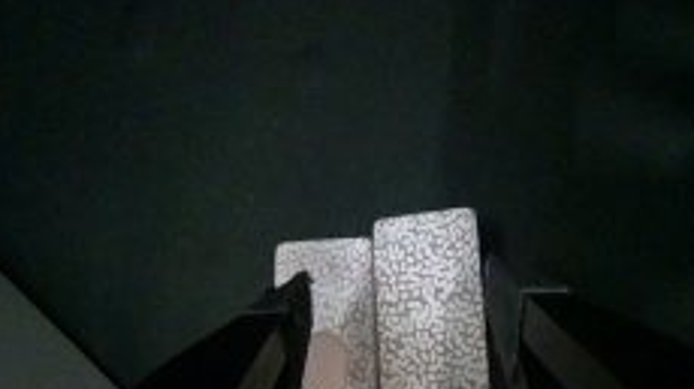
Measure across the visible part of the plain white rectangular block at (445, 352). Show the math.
Real span: about 3.4 cm
Endpoints: (381, 358), (484, 350)
Span in pixels = sqrt((484 - 381)^2 + (358 - 350)^2) = 103 px
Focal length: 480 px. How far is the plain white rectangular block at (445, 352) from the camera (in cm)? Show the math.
Distance = focal length * real span / span in pixels = 480 * 3.4 / 103 = 15.8 cm
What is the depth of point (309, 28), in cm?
20.6
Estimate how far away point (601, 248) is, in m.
0.171
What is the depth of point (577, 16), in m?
0.182
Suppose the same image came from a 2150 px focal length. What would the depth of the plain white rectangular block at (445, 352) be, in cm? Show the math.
Distance = focal length * real span / span in pixels = 2150 * 3.4 / 103 = 71.0 cm
